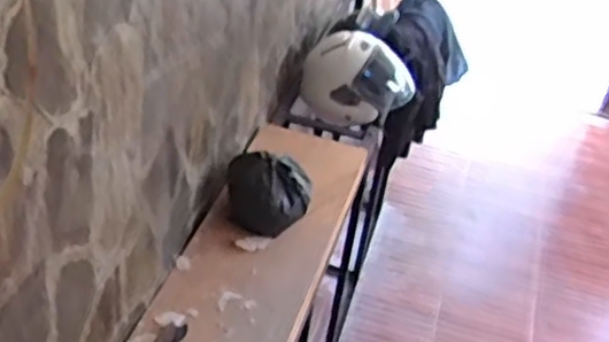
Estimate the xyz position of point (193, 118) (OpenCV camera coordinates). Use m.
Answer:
(-0.227, -0.107, 1.563)

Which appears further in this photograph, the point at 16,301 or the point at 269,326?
the point at 269,326

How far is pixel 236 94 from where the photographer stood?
1.84 metres

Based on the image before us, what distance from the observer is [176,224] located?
1599 millimetres

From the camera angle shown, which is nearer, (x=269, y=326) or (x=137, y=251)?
(x=137, y=251)

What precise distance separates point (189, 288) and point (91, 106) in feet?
2.10

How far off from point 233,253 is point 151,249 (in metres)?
0.26

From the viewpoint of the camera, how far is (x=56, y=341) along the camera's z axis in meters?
1.17

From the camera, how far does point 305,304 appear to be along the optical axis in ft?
5.48

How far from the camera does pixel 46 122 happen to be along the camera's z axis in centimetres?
96.3

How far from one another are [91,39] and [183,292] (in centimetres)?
71.9

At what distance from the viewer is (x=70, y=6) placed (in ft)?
3.11

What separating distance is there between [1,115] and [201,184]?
32.82 inches

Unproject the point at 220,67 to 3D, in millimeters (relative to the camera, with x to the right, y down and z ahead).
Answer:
(-181, -223, 1642)

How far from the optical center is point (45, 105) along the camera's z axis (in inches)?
37.40

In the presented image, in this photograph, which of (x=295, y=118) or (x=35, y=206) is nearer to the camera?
(x=35, y=206)

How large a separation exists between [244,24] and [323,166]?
44.8cm

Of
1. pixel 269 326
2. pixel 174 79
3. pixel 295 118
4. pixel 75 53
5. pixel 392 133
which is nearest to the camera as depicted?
pixel 75 53

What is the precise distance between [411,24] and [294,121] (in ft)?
2.04

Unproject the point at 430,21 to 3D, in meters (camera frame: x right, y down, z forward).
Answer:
(0.441, -0.527, 2.736)

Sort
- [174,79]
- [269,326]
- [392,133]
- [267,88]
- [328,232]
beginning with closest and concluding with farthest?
[174,79], [269,326], [328,232], [267,88], [392,133]

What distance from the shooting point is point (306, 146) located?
200.8 centimetres

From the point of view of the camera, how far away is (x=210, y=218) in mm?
1728
